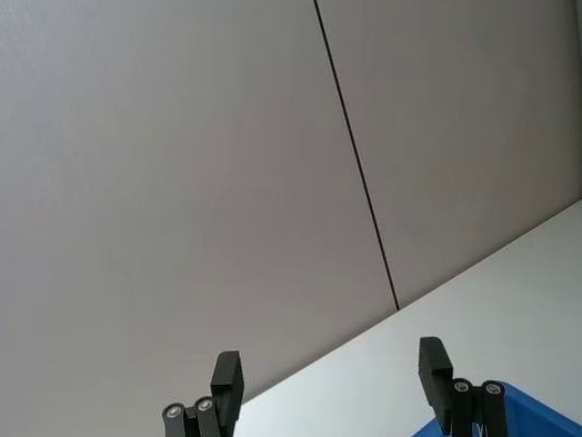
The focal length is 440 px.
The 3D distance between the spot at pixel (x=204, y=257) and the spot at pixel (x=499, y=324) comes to 35.1cm.
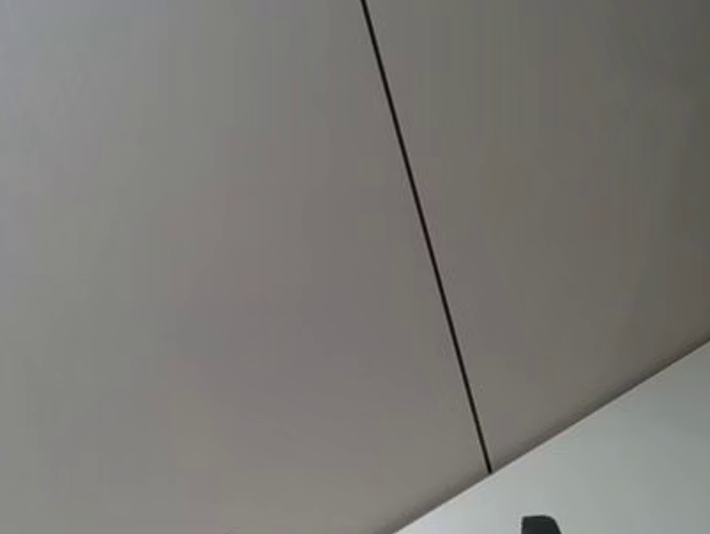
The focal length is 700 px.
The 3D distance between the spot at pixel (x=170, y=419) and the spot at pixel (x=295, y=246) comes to 14.8cm.
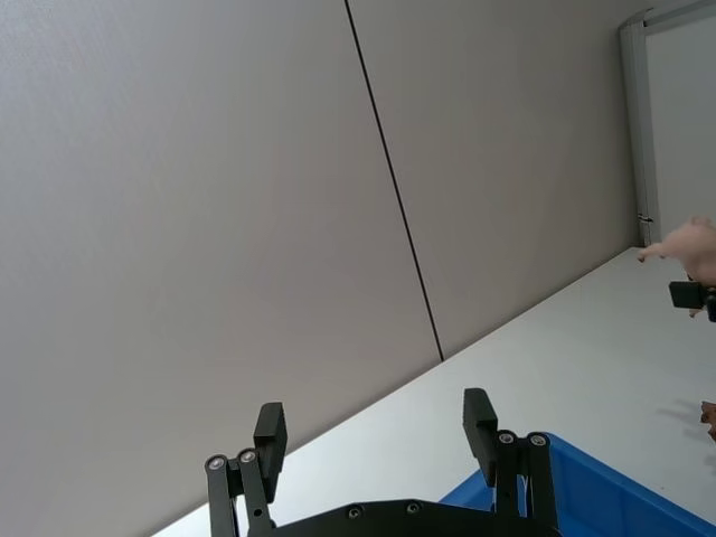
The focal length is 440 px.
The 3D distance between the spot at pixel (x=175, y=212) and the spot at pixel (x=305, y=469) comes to 30.6cm.
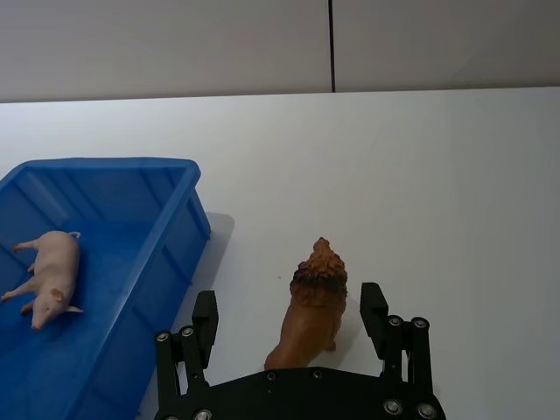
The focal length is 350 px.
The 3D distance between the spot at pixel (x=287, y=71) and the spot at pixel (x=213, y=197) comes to 21.4cm.
